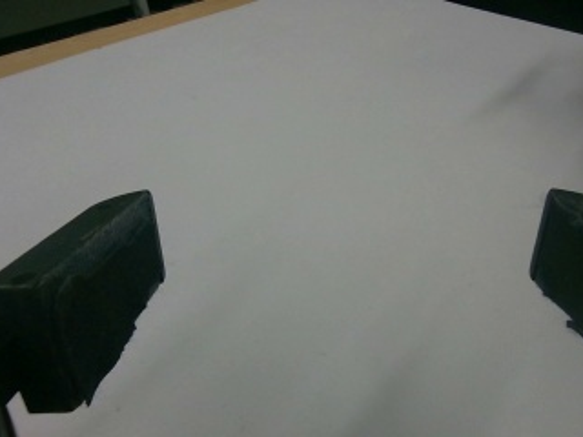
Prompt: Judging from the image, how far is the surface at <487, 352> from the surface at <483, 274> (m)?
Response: About 0.048 m.

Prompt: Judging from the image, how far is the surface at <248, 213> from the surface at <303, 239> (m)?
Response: About 0.039 m.

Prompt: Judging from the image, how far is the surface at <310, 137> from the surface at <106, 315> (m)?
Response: About 0.251 m.

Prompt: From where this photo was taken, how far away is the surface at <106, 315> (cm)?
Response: About 7.1 cm.

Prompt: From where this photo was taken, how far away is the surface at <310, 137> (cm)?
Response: About 30.5 cm.

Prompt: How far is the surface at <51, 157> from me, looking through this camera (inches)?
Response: About 11.2 in.

